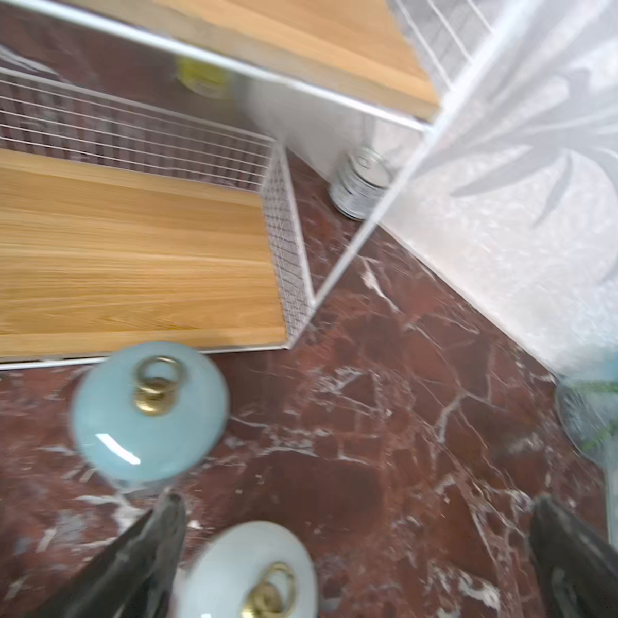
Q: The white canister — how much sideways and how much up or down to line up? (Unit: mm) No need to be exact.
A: left 61 millimetres / down 116 millimetres
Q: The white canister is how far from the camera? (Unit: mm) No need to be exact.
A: 193 millimetres
